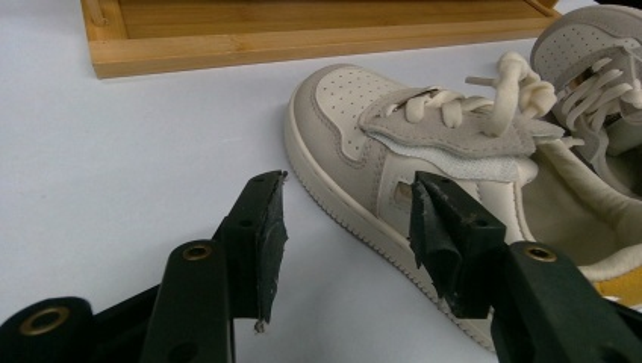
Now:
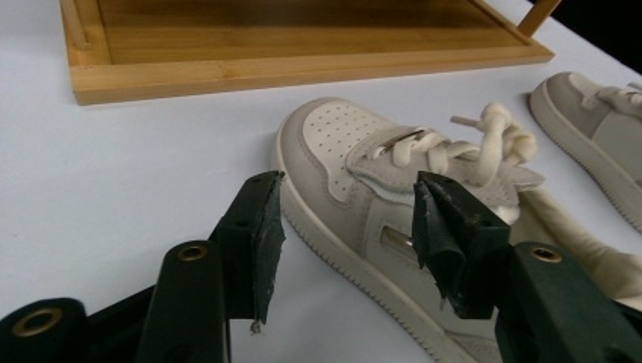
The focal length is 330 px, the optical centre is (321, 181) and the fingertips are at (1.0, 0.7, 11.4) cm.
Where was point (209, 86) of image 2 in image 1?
[223, 59]
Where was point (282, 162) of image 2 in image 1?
[295, 126]
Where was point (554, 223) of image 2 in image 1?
[574, 178]
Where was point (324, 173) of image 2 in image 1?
[337, 133]
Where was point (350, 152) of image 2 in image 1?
[363, 112]
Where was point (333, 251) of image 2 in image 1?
[348, 213]
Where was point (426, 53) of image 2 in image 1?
[440, 25]
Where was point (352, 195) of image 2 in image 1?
[365, 154]
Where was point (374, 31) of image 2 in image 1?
[387, 4]
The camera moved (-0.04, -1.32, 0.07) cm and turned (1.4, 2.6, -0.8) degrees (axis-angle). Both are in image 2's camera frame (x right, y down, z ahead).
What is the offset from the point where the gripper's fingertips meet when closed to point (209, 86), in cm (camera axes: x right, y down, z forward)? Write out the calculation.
Match in image 1: (223, 59)
Lens distortion: small
With the camera's turn undone = (223, 59) rotated by (-1.4, -2.6, 0.8) degrees = (209, 65)
Disparity in y = 65 − 86 = -21 px
Pixels from centre = 65 − 181 = -116 px
Depth = (focal length × move down − pixels from centre × move ahead) / disparity = (330 × (-1.32) − (-116) × 0.07) / (-21) = (-435.6 − (-8.12)) / (-21) = -427.48 / (-21) = 20.4 cm
Right of the camera = (x − centre x) × depth / focal length = (209 − 321) × 20.4 / 330 = -6.9 cm
Down from the camera = (y − centre y) × depth / focal length = (86 − 181) × 20.4 / 330 = -5.9 cm
From the fingertips = (right, down, depth) − fingertips = (-6.9, -5.9, 20.4) − (1.0, 0.7, 11.4) = (-7.9, -6.6, 9.0) cm
Between the fingers? no
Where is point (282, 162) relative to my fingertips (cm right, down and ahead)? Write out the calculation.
Match in image 1: (295, 126)
Lens distortion: small
With the camera's turn undone = (295, 126) rotated by (-1.4, -2.6, 0.8) degrees = (281, 134)
Disparity in y = 134 − 162 = -28 px
Pixels from centre = 134 − 181 = -47 px
Depth = (focal length × move down − pixels from centre × move ahead) / disparity = (330 × (-1.32) − (-47) × 0.07) / (-28) = (-435.6 − (-3.29)) / (-28) = -432.31 / (-28) = 15.4 cm
Right of the camera = (x − centre x) × depth / focal length = (282 − 321) × 15.4 / 330 = -1.8 cm
Down from the camera = (y − centre y) × depth / focal length = (162 − 181) × 15.4 / 330 = -0.9 cm
From the fingertips = (right, down, depth) − fingertips = (-1.8, -0.9, 15.4) − (1.0, 0.7, 11.4) = (-2.8, -1.6, 4.0) cm
Between the fingers? no
